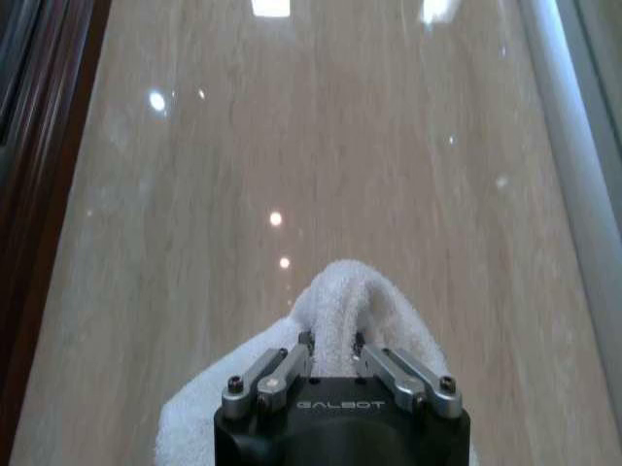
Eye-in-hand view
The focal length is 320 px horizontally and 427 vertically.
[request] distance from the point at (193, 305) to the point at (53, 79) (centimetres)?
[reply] 23.8
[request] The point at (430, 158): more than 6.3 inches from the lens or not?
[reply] Yes
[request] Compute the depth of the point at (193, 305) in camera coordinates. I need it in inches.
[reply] 11.6
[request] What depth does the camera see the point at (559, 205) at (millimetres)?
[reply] 338
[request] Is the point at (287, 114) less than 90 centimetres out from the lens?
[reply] Yes
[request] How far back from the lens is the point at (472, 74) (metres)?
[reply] 0.387
